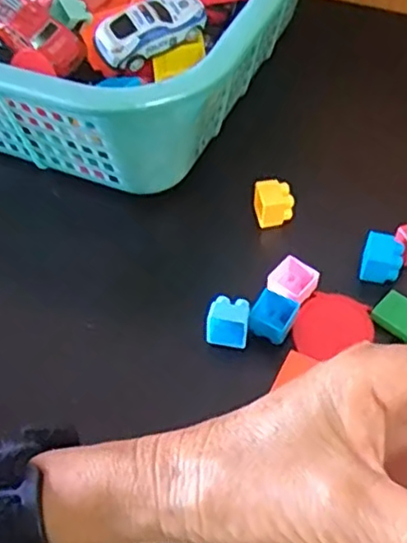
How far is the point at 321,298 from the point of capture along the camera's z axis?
352mm

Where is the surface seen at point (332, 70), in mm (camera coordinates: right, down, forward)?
(107, -167, 537)

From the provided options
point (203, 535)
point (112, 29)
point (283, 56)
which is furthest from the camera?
point (283, 56)

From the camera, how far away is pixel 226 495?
0.650 feet

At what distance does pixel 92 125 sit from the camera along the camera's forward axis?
343 millimetres

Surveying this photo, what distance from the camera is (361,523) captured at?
177mm

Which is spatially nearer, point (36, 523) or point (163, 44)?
point (36, 523)

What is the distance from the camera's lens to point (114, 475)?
21.5 cm

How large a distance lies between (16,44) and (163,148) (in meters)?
0.104

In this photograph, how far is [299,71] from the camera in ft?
1.749

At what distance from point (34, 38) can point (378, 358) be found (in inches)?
10.68

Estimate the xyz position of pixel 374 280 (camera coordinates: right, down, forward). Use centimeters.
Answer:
(9.3, 0.5, 35.2)

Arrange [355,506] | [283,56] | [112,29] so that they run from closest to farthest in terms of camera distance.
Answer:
[355,506] < [112,29] < [283,56]

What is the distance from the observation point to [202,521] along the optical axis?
202 mm

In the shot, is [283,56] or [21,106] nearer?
[21,106]

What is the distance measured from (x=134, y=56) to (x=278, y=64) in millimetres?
205

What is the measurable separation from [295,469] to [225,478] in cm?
2.3

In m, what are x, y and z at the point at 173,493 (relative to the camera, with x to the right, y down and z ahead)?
(-0.010, 0.073, 0.206)

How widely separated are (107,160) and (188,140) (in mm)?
49

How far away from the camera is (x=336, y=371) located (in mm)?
202

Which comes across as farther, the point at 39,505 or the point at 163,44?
the point at 163,44

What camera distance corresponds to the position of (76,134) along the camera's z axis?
35.9 centimetres
